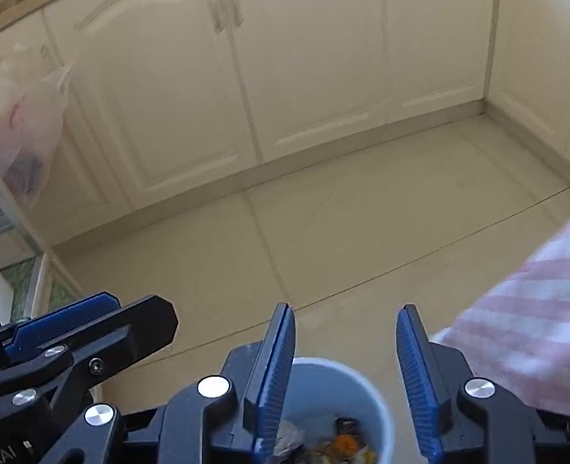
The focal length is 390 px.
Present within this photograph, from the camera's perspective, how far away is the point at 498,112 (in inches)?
47.31

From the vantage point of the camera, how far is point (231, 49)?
0.893 metres

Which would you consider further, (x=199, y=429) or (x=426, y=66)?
(x=426, y=66)

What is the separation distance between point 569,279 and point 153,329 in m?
0.206

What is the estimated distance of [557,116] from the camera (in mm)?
930

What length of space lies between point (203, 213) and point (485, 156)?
36.85 inches

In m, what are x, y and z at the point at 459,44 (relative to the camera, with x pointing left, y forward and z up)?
(-0.546, 1.049, 0.608)

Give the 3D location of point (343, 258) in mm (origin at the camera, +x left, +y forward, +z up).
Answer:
(-149, 988, -69)

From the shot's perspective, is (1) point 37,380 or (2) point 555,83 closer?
(1) point 37,380

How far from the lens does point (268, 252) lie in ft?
3.445

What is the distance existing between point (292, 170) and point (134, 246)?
1.844ft

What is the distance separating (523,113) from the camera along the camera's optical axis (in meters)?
1.076

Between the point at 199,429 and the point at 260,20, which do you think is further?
the point at 260,20

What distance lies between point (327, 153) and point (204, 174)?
1.298ft

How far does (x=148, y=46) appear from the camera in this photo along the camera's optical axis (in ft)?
2.693

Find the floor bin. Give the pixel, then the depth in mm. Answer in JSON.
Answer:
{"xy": [310, 437], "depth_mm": 655}

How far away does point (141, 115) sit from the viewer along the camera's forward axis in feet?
3.095

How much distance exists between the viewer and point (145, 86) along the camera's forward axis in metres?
0.892
